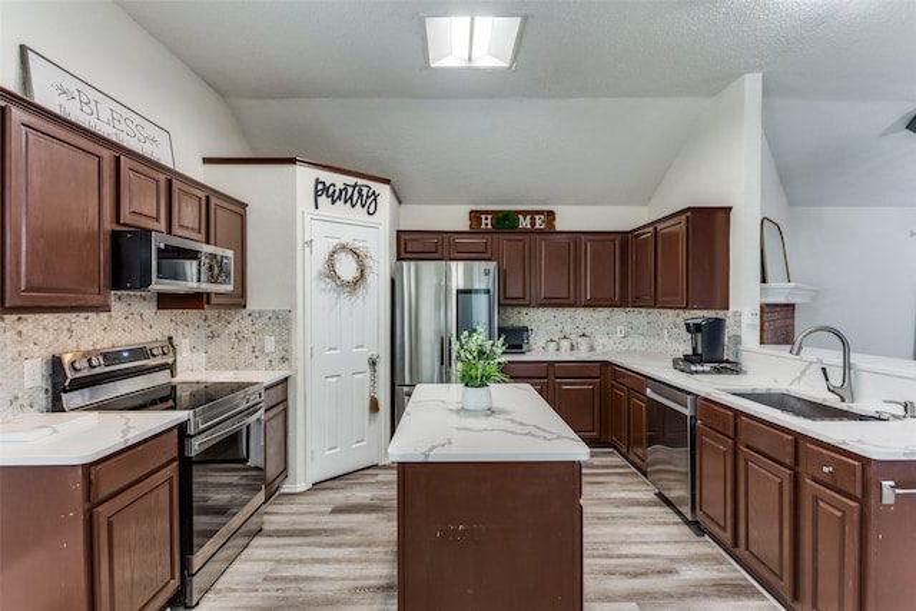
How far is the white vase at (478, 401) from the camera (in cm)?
220.7
